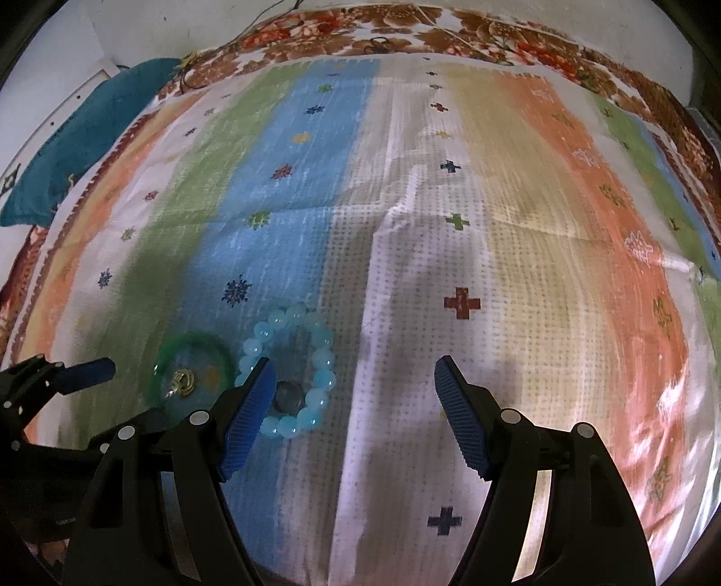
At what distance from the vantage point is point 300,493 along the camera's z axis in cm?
11.3

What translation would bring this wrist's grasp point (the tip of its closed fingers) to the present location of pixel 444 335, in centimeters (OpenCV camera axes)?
(4.3, -1.5, 1.0)

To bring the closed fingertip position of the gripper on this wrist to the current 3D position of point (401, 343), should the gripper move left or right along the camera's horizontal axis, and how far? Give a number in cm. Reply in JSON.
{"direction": "right", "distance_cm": 2.0}

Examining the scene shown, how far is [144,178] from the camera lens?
0.265m

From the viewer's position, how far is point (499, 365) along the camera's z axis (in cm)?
12.9

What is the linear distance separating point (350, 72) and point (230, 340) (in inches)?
15.61

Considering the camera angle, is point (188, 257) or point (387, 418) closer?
point (387, 418)

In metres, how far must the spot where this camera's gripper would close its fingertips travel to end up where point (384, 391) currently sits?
0.016

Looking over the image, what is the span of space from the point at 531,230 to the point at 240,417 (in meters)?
0.196

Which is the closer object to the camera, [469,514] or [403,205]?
[469,514]

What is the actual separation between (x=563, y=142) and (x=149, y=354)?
1.477 ft

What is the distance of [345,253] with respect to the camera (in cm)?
17.0

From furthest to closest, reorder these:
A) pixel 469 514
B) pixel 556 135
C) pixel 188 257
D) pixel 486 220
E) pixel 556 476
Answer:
pixel 556 135 → pixel 188 257 → pixel 486 220 → pixel 469 514 → pixel 556 476

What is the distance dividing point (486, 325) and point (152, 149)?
1.619 ft

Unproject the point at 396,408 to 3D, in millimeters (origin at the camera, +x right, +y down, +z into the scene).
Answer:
(18, 56, 127)

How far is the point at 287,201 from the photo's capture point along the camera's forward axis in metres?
0.198

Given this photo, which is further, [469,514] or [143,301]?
[143,301]

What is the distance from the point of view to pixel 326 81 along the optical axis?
30.4 centimetres

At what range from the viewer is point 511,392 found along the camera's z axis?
0.122m

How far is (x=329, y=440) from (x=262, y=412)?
0.045 metres

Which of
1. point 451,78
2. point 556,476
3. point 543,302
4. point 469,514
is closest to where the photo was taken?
point 556,476

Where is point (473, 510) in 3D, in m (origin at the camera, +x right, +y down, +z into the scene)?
(0.056, 0.106, 0.097)

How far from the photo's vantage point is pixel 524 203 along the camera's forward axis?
0.565 ft

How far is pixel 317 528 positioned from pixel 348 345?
4.04 inches

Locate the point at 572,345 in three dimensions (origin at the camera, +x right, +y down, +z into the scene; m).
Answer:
(0.125, 0.030, 0.126)

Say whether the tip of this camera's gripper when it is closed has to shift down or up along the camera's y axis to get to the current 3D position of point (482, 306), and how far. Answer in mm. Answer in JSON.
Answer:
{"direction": "up", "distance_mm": 30}

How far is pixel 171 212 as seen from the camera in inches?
8.76
